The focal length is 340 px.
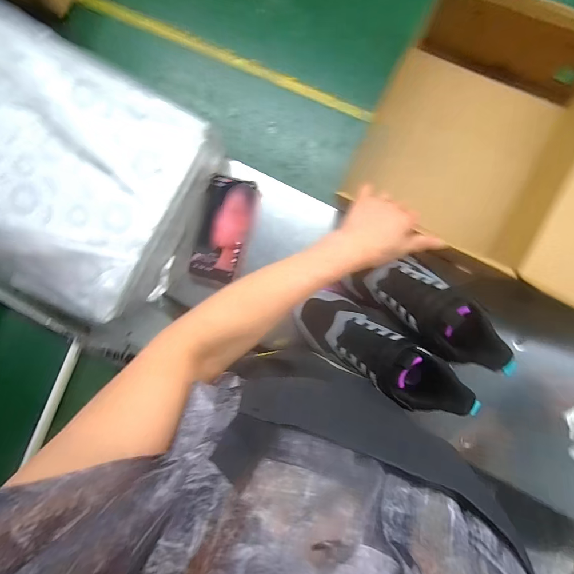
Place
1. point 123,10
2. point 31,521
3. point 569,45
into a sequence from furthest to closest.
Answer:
point 123,10 → point 569,45 → point 31,521

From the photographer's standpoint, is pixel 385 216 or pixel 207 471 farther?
pixel 385 216

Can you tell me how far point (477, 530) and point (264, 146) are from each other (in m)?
0.525

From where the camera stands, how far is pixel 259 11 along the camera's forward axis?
0.571 metres

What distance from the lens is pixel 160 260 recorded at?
50.1 centimetres

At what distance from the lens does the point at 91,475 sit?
173 millimetres

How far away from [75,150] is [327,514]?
1.785ft

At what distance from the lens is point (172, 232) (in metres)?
0.496

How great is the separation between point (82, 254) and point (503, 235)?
0.608 m

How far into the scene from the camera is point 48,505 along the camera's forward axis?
154 mm

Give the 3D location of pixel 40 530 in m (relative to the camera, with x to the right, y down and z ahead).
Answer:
(-0.110, 0.109, 0.150)

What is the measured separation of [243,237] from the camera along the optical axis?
506 millimetres

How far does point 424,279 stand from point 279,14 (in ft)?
1.681

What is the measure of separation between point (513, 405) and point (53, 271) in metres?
0.739

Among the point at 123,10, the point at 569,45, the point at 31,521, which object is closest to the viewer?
the point at 31,521

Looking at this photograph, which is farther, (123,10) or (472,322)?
(123,10)

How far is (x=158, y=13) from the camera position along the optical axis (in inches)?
22.43

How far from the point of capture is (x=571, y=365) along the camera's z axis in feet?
1.622

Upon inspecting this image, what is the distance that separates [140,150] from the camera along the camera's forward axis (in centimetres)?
46.7

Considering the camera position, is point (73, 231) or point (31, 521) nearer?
point (31, 521)

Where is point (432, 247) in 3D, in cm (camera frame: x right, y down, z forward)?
(17.5, -4.7, 40.5)

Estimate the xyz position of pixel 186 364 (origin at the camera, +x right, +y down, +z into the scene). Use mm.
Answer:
(-81, 62, 272)

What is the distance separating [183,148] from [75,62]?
20.6 cm
